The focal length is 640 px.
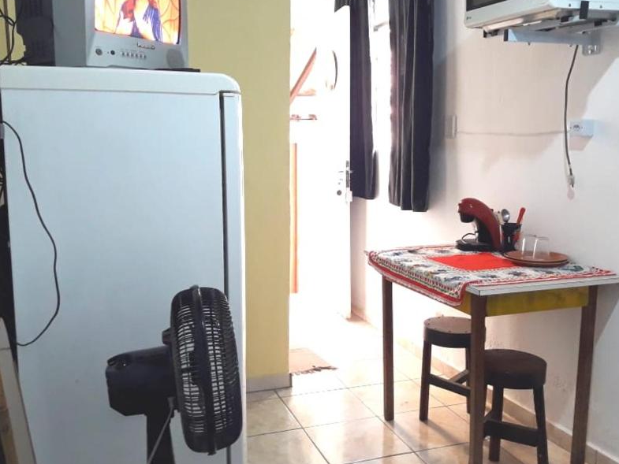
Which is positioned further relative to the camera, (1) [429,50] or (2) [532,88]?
(1) [429,50]

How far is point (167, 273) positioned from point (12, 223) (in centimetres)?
36

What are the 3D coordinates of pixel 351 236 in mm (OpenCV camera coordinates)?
(320, 35, 4833)

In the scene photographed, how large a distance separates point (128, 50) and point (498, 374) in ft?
5.77

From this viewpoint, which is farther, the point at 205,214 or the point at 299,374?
the point at 299,374

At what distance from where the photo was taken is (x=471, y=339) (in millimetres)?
2347

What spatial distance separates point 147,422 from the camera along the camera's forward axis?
1207mm

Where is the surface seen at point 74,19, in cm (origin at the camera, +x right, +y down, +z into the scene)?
(-55, -50, 151)

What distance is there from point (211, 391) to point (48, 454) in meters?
0.70

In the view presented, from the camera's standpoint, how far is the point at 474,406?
93.7 inches

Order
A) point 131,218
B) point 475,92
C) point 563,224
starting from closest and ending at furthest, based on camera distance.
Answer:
point 131,218, point 563,224, point 475,92

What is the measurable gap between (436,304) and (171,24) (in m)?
2.45

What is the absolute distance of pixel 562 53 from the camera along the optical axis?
2618 millimetres

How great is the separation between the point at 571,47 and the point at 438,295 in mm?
1173

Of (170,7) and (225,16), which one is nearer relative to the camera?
(170,7)

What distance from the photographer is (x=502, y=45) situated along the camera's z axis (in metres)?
3.00

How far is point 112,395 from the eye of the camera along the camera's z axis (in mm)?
1184

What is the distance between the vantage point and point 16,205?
1.43m

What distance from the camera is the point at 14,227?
1.44 metres

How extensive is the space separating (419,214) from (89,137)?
2.68m

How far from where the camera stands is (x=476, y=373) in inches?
93.1

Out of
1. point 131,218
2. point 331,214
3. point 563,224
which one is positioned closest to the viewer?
point 131,218

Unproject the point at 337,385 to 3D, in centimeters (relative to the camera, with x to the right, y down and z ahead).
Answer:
(16, 84, 349)
